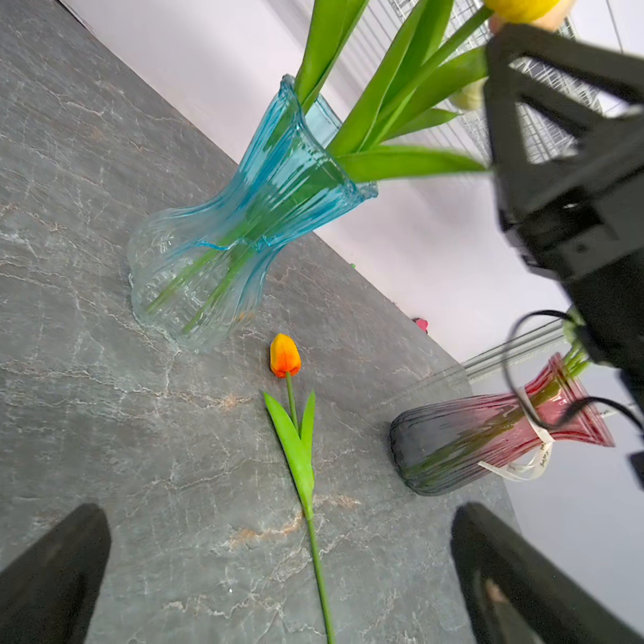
Aiming the tool tip at the teal-blue vase at pixel 255,223 without moving forward requires 1.2 cm left and 3.1 cm up.
From the end effector fingertips to the orange tulip at pixel 284,356 it is 28.1 cm.
From the viewpoint of this photo, the teal-blue vase at pixel 255,223 is 24.5 cm away.
